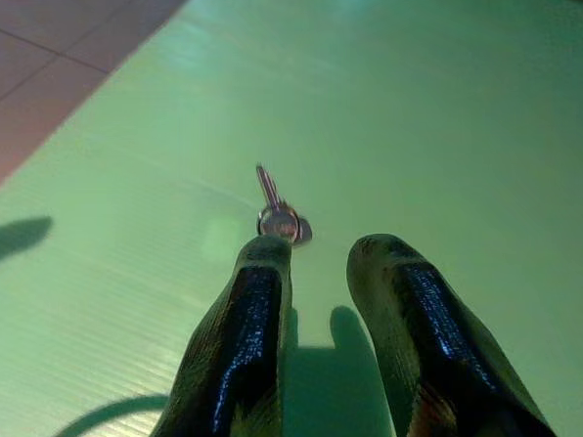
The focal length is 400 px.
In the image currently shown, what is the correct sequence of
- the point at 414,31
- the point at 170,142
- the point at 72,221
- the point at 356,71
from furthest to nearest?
the point at 414,31 > the point at 356,71 > the point at 170,142 > the point at 72,221

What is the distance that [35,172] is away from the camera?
0.18 m

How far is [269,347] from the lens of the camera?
0.06 metres

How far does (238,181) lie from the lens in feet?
0.65

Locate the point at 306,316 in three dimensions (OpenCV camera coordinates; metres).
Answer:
(0.006, 0.041, 0.167)

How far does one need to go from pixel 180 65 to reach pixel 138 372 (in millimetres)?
177

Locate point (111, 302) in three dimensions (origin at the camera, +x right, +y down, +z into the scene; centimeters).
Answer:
(-7.1, 3.3, 15.5)

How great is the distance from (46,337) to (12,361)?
12mm

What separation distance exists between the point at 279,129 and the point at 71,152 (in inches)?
4.16

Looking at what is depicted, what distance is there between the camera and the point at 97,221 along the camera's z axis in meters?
0.17

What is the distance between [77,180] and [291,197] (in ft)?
0.33

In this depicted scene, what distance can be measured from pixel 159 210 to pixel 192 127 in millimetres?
55

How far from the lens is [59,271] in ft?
0.52

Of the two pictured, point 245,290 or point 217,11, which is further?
point 217,11

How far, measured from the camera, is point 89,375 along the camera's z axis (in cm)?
14.1

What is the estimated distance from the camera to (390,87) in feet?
0.88

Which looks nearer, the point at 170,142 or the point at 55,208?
the point at 55,208

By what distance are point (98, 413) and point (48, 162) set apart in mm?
117

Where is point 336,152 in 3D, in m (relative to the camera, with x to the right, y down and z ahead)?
(0.026, -0.037, 0.223)

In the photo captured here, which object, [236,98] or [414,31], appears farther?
[414,31]

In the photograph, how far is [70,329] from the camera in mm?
148

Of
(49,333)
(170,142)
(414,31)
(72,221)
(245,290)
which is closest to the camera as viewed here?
(245,290)

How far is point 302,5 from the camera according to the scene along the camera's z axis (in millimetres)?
300
